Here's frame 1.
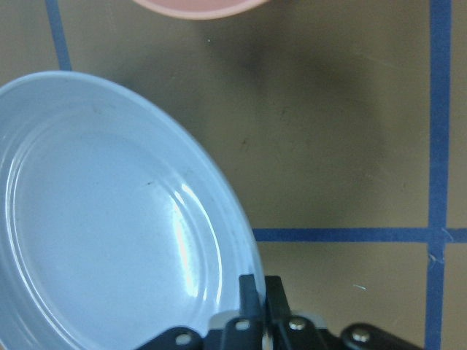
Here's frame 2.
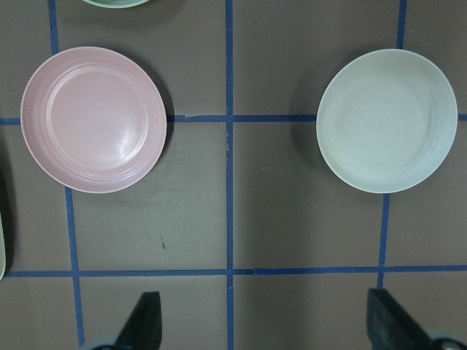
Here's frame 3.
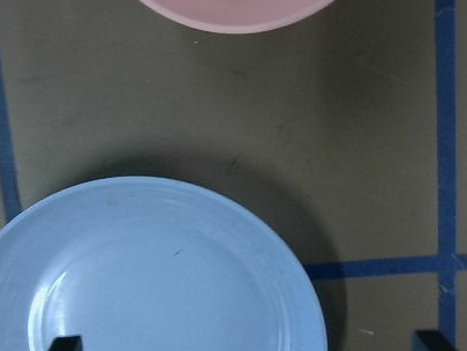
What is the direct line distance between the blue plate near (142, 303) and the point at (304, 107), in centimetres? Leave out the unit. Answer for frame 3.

14.2

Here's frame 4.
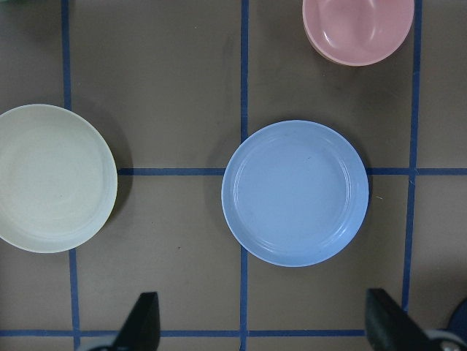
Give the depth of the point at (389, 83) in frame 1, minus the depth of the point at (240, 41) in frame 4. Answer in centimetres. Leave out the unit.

-27.7

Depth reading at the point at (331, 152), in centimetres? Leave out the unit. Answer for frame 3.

29.5

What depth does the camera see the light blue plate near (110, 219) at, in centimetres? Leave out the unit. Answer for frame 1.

20.3

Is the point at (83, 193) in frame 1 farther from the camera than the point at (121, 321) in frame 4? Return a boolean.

false

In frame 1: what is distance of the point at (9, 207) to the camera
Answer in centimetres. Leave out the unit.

21.3

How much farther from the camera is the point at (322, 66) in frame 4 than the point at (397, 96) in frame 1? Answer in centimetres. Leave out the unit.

28.1

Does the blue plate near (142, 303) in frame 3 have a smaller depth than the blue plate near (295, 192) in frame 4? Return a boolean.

true

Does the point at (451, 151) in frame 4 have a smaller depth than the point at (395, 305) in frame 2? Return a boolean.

false

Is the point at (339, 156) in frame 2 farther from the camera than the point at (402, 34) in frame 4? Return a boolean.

true

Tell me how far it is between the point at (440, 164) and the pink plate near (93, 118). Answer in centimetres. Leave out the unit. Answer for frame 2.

52.2

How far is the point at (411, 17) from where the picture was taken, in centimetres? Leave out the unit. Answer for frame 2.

47.5

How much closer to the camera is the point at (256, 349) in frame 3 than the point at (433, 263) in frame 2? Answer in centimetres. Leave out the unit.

23.0

